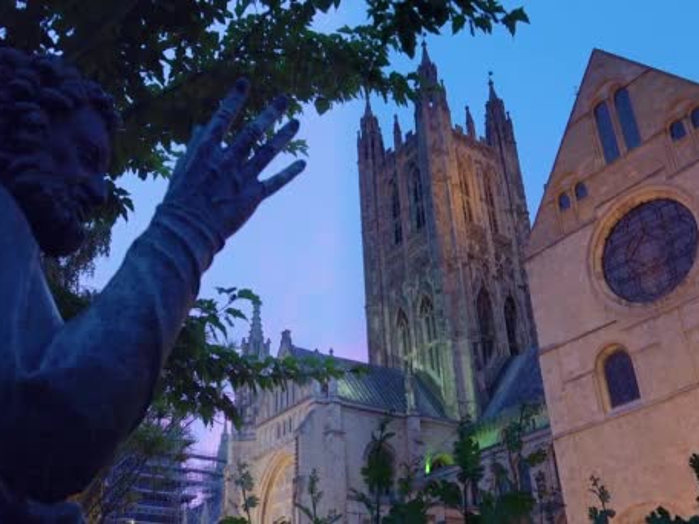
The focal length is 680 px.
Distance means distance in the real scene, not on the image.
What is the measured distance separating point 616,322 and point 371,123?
1536 inches

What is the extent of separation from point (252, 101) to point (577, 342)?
15437 mm

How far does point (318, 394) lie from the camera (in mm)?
34837

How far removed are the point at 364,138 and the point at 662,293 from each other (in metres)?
38.1

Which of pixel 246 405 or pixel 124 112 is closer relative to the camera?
pixel 124 112

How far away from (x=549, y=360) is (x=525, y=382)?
18.7 m

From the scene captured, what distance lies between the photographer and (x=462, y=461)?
2.65 meters

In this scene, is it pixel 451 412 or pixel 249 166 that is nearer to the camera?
pixel 249 166

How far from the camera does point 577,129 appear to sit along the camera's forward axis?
799 inches

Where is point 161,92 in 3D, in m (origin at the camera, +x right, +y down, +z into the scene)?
(-1.20, -1.09, 4.38)

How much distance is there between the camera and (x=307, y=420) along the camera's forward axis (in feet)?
113

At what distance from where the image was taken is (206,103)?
4.47 m

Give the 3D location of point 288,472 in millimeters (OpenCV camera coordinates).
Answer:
(-3237, 11289, 36547)

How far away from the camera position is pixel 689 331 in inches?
624

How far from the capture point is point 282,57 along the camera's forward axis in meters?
4.65

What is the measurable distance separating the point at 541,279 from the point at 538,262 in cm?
56

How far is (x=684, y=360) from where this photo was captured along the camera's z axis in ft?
51.7

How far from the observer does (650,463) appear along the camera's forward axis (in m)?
15.5

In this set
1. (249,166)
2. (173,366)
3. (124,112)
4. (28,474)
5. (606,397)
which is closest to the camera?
(28,474)

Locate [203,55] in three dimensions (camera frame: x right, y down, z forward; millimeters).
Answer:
(-993, -1399, 4639)

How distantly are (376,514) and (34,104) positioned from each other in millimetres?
2353

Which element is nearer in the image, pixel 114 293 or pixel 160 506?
pixel 114 293

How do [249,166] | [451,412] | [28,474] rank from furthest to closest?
1. [451,412]
2. [249,166]
3. [28,474]
